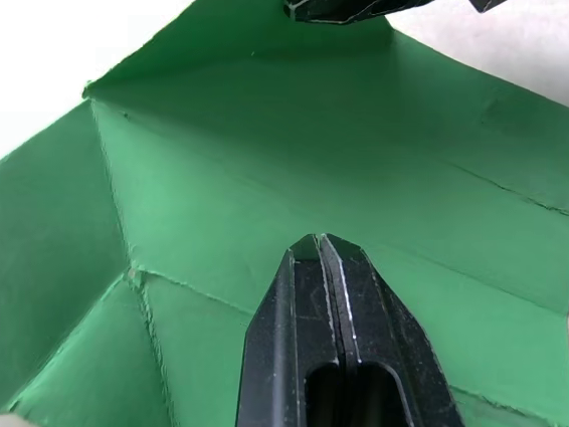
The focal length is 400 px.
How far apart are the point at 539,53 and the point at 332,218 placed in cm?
13.0

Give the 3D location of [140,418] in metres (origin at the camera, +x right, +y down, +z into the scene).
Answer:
(-0.027, 0.039, 0.074)

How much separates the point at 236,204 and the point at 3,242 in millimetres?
52

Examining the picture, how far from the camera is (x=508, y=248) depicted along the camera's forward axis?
11.6 centimetres

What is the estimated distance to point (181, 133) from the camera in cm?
11.4

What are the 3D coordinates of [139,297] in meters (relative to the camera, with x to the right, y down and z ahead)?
(-0.031, 0.018, 0.085)

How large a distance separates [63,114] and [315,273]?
0.083 m

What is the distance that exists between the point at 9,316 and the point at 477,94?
0.157 m

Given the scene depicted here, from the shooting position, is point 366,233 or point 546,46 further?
point 546,46

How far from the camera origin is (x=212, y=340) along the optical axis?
0.275 feet

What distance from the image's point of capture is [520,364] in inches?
3.74

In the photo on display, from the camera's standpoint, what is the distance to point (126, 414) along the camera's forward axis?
7.3cm

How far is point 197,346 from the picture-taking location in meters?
0.083

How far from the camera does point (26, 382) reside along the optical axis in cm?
7.0

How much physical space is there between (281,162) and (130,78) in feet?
0.166

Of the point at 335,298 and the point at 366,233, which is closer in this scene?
the point at 335,298

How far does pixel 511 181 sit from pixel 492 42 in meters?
0.071

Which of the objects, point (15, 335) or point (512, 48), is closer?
point (15, 335)

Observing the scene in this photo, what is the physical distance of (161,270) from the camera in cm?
9.1

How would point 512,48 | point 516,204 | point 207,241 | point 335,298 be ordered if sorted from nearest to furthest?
point 335,298 → point 207,241 → point 516,204 → point 512,48

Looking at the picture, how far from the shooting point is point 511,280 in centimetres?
11.0

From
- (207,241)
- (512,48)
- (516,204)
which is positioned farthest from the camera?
(512,48)

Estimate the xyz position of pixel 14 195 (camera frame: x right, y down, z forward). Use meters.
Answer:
(-0.060, -0.004, 0.088)
